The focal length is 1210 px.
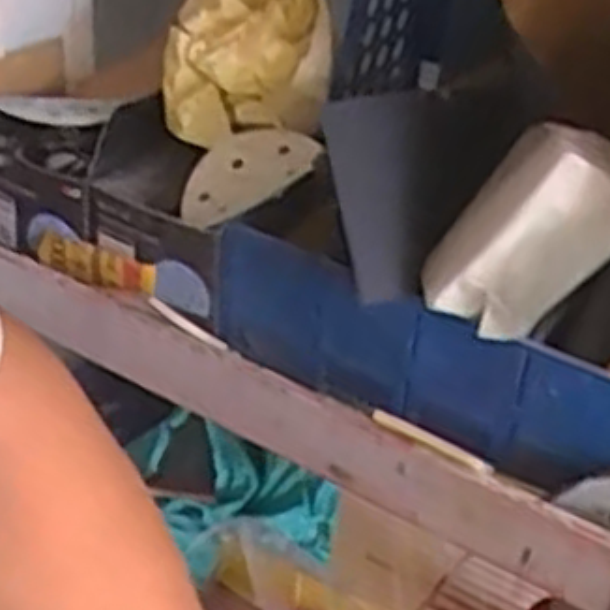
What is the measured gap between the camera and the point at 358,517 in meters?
1.229

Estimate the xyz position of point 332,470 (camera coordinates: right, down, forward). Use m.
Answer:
(0.019, 0.115, 0.843)

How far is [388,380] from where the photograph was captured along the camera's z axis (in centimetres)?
86.9

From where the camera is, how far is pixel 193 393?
2.865ft

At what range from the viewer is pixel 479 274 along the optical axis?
2.630ft

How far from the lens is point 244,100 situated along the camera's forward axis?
3.073 feet

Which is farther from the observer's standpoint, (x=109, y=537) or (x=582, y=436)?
(x=582, y=436)

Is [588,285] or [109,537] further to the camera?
[588,285]

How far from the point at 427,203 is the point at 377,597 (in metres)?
0.374

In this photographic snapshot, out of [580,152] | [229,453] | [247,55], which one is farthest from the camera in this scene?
[229,453]

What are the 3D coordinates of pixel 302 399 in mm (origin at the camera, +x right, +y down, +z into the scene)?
(-2, 65, 831)

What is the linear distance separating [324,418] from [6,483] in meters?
0.456

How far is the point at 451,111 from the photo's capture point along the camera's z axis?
85.3 centimetres

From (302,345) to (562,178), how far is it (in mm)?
232

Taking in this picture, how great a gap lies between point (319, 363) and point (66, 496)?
517mm

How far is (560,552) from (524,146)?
256mm

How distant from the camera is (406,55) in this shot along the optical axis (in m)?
0.988

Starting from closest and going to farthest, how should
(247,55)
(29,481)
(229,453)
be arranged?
1. (29,481)
2. (247,55)
3. (229,453)

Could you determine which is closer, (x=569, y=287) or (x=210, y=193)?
(x=569, y=287)

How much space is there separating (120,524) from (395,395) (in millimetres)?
491

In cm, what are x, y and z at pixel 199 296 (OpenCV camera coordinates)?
(-8.1, -0.7, 92.7)

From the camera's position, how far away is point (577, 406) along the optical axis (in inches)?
31.71

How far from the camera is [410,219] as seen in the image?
840 mm
